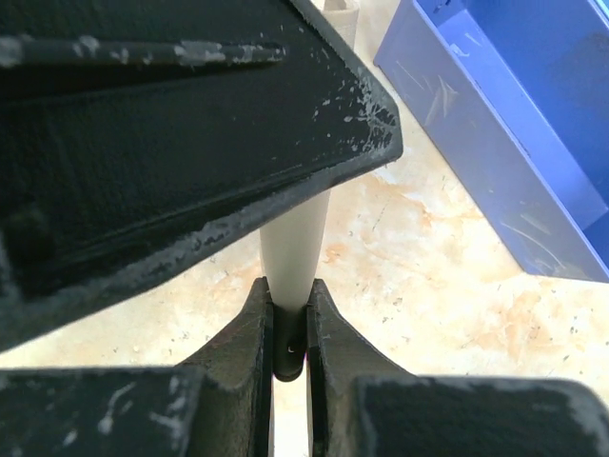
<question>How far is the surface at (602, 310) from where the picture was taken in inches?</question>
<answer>Around 10.2 inches</answer>
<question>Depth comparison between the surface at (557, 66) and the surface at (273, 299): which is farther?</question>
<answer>The surface at (557, 66)</answer>
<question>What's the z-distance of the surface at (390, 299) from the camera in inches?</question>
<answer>Around 9.8 inches</answer>
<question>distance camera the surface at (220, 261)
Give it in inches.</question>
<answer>Around 9.5 inches</answer>
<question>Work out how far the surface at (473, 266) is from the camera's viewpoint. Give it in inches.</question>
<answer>Around 10.0 inches</answer>
